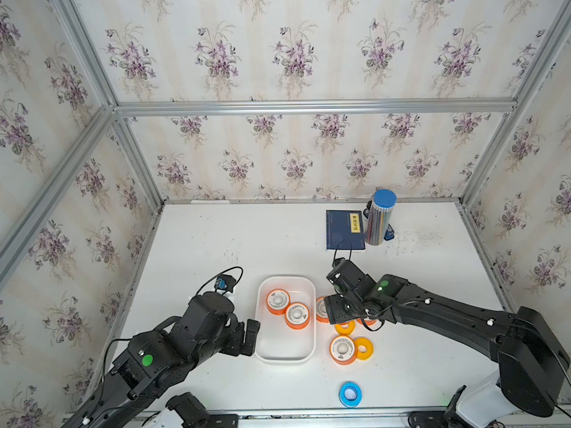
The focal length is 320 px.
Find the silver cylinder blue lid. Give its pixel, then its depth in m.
(377, 214), 0.987 m
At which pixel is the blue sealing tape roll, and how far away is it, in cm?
(350, 395), 80.3 cm
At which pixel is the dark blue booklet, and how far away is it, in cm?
(344, 228), 114.0 cm
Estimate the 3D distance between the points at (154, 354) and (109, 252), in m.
0.649
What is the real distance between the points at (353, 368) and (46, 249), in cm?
79.2
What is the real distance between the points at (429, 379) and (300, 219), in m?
0.641
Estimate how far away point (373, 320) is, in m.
0.606
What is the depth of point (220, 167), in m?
1.157
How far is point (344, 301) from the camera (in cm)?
75.1
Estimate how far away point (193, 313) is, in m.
0.500
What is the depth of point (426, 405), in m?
0.787
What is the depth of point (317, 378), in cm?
83.2
